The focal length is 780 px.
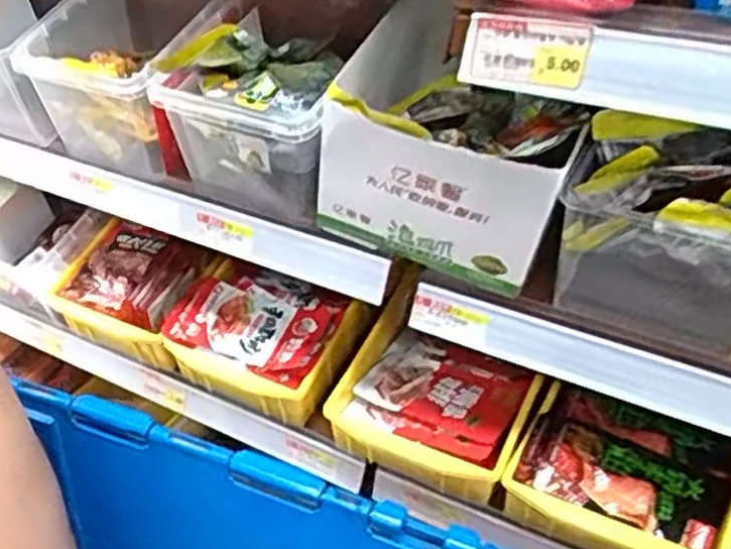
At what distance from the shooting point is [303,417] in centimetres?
83.8

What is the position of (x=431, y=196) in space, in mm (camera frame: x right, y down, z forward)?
(41, -54, 617)

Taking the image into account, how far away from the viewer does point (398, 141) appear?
1.929 ft

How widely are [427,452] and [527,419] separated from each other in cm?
9.4

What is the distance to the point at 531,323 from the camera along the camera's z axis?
67.4cm

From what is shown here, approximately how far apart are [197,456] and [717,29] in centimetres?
38.6

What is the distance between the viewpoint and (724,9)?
53.3 centimetres

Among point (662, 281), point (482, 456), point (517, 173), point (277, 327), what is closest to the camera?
point (517, 173)

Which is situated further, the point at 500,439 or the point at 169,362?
the point at 169,362

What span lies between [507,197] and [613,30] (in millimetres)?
112

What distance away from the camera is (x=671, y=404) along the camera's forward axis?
0.652 meters

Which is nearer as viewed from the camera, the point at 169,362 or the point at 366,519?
the point at 366,519

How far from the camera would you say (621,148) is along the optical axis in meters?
0.621

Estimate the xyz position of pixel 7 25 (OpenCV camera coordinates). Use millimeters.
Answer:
(-402, -279, 850)

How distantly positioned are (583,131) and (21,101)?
0.522m

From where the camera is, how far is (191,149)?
727mm

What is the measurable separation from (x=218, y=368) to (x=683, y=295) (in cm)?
42.7

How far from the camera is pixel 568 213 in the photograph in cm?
59.9

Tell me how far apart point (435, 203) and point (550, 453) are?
26.7 cm

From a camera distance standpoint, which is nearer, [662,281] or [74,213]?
[662,281]

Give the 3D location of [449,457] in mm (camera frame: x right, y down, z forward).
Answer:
(73, 174, 752)

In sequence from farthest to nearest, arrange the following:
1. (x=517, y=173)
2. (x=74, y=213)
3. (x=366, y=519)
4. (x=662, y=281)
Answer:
(x=74, y=213) > (x=662, y=281) > (x=517, y=173) > (x=366, y=519)

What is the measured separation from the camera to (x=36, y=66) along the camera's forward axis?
2.339 ft
